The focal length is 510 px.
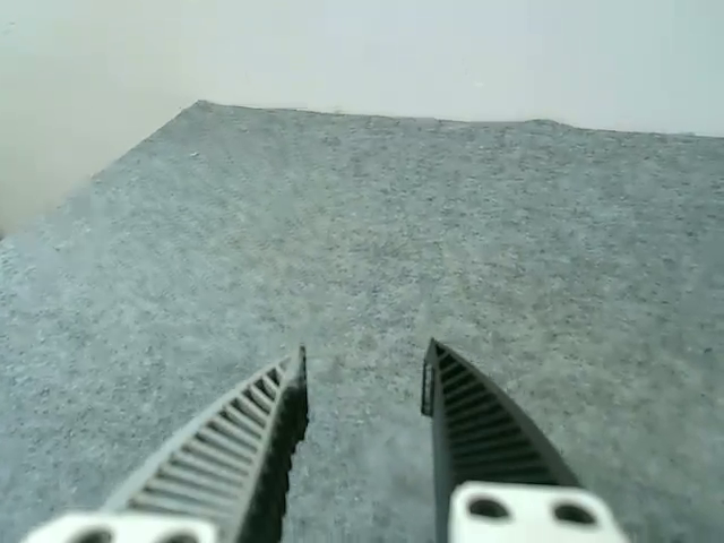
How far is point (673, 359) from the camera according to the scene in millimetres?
246

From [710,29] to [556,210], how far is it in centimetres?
16.5

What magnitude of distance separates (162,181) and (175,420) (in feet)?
0.839

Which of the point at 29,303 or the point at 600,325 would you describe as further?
the point at 29,303

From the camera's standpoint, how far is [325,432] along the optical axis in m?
0.238

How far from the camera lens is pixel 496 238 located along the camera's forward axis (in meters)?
0.329

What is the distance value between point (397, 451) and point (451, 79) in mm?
333

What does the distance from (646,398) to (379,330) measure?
0.431 ft

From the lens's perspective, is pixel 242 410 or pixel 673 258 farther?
pixel 673 258

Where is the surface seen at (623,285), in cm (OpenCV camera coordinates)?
(14.7, 0.8, 28.5)

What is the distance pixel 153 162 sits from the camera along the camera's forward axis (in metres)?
0.472

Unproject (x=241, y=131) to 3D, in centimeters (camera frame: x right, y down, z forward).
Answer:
(-11.5, -13.7, 49.8)

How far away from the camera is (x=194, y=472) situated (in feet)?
0.284

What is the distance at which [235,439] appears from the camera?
0.095 meters

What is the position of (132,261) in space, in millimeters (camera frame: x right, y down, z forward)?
(-159, -7, 359)

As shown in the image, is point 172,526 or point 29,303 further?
point 29,303

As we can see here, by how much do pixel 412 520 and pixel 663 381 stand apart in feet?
0.438

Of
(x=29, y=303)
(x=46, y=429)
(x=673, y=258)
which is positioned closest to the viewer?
(x=46, y=429)

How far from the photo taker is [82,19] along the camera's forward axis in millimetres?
567

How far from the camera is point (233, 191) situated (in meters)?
0.415

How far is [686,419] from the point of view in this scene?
8.76 inches

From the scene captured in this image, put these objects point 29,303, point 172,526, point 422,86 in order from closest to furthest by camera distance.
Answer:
point 172,526 < point 29,303 < point 422,86

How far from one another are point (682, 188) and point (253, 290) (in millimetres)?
293
